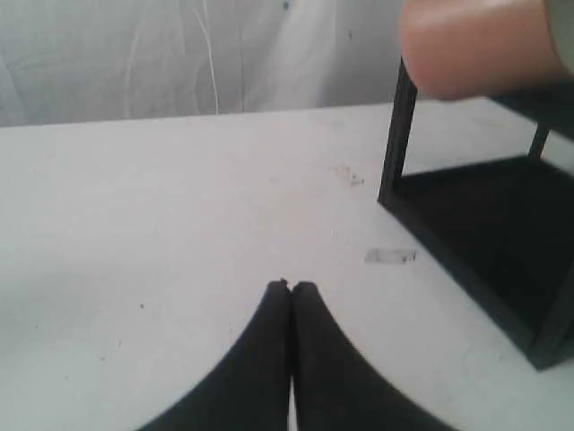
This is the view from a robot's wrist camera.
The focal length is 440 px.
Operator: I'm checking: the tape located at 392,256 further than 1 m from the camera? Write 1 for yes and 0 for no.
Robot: 0
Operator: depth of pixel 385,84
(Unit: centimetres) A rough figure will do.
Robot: Looks like 82 cm.
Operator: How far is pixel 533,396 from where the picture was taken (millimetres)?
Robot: About 292 mm from the camera.
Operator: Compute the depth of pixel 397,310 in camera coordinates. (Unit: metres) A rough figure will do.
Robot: That's 0.35 m.
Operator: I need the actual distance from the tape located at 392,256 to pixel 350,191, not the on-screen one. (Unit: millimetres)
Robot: Best guess: 126 mm.
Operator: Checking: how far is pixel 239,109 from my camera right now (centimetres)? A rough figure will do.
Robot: I'd say 78 cm.
